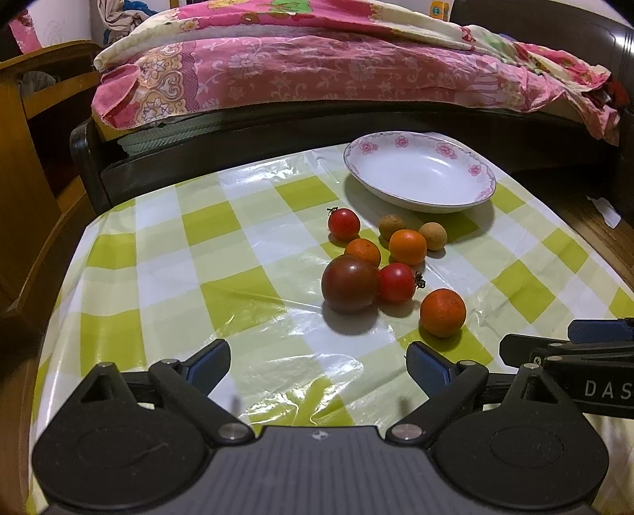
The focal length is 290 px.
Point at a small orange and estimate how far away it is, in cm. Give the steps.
Pixel: (408, 245)
Edges: (389, 240), (426, 253)
Size in the image = √((426 − 389)² + (253 − 240)²) = 39 px
True size ≈ 3.3 cm
Distance = focal length × true size / size in the image = 290 × 3.3 / 39 = 24.5 cm
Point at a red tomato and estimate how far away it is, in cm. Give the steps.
Pixel: (344, 224)
Edges: (327, 222), (360, 226)
Size in the image = √((360 − 327)² + (226 − 222)²) = 33 px
True size ≈ 3.0 cm
Distance = focal length × true size / size in the image = 290 × 3.0 / 33 = 26.4 cm
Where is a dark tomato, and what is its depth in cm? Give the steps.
Pixel: (348, 279)
Edges: (350, 254), (350, 313)
Size in the image = 313 − 254 = 59 px
True size ≈ 4.0 cm
Distance = focal length × true size / size in the image = 290 × 4.0 / 59 = 19.7 cm
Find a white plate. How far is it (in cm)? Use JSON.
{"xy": [417, 172], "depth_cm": 34.3}
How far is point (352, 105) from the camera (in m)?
0.38
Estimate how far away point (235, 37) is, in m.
0.29
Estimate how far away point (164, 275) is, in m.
0.23
